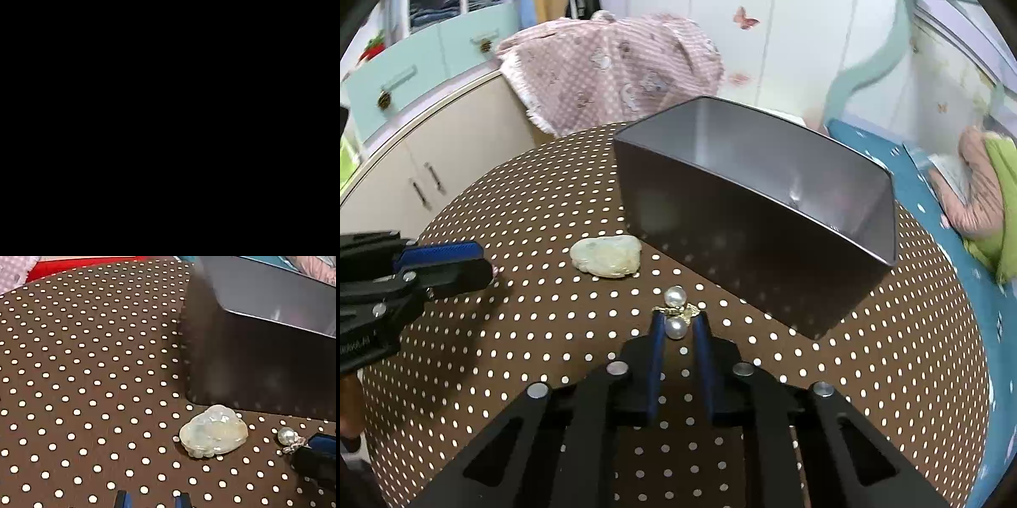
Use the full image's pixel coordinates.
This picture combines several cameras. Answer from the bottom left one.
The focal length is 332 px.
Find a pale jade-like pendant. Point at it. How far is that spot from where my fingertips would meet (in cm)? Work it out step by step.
Where the fingertips would meet: pixel (151, 505), depth ≈ 13.1 cm
Pale jade-like pendant: pixel (212, 432), depth ≈ 18.2 cm
Forward = object depth - fingertip depth = 18.2 - 13.1 = 5.1 cm
Right of the fingertips ≈ 3.4 cm
Down from the fingertips ≈ -2.7 cm
Total distance = √(forward² + right² + down²) = √(5.1² + 3.4² + (-2.7)²) = 6.7 cm
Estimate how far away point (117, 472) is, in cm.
16.4
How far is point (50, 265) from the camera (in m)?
1.04
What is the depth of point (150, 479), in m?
0.17
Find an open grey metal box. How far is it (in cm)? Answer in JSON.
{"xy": [281, 353], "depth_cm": 17.4}
